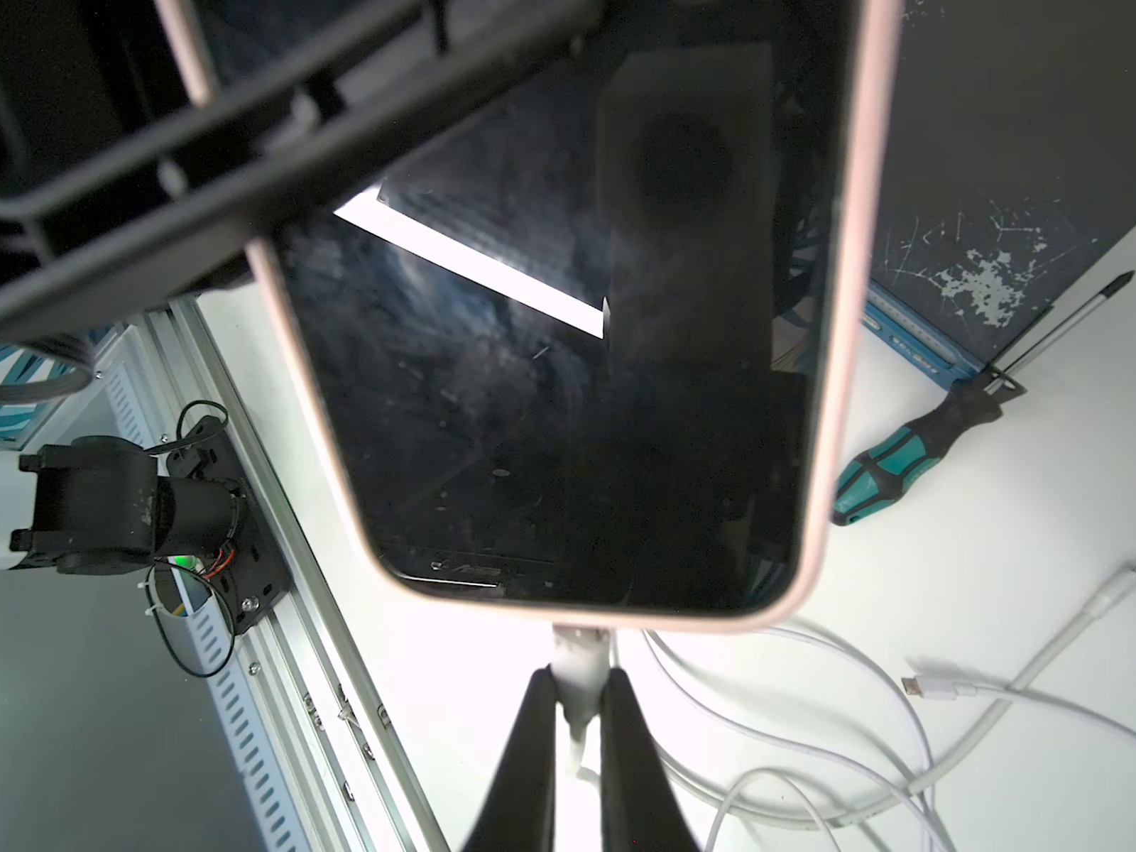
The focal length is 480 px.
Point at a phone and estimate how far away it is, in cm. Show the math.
Pixel: (571, 312)
Edges: (280, 257), (856, 327)
Apparent size = √((856 − 280)² + (327 − 257)²) = 580 px
Actual size ≈ 7.5 cm
Depth = focal length × actual size / apparent size = 480 × 7.5 / 580 = 6.2 cm
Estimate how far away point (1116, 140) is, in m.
0.247
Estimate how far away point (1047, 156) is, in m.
0.256
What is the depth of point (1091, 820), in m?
0.236
